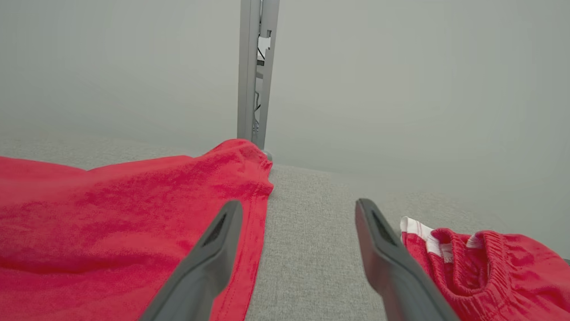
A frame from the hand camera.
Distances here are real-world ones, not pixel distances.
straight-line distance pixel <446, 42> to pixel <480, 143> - 246 mm
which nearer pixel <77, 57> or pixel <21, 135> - pixel <21, 135>
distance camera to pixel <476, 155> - 642 mm
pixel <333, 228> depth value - 272 mm
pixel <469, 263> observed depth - 234 mm
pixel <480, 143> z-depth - 628 mm
